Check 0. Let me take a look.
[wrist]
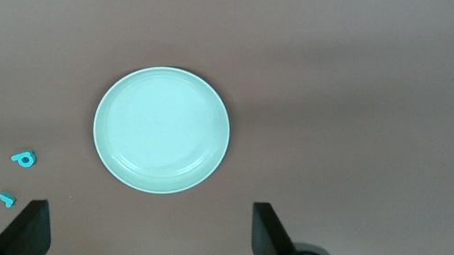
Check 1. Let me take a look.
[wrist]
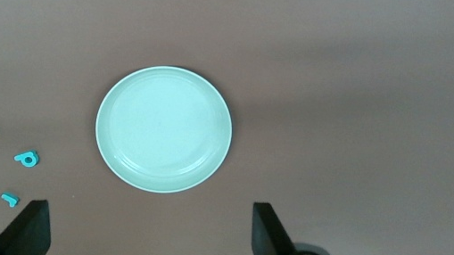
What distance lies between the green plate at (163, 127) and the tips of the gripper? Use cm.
36.0 cm
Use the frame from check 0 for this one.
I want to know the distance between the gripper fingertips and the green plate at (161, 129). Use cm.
36.1 cm
